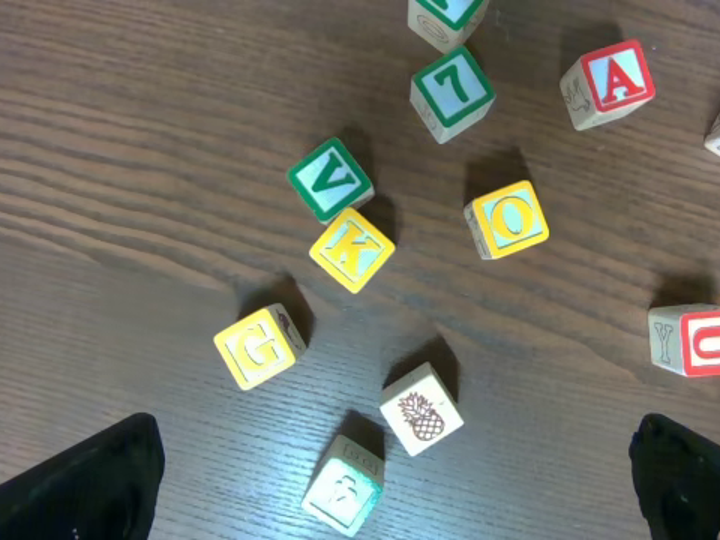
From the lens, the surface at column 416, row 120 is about 25.5 centimeters away.
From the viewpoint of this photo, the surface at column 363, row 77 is 25.7 centimeters away.
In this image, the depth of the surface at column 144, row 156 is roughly 26.6 centimeters.
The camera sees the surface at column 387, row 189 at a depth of 25.7 centimeters.
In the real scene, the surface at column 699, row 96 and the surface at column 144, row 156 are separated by 29.6 centimeters, point to point.
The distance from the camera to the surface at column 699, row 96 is 24.4 centimeters.
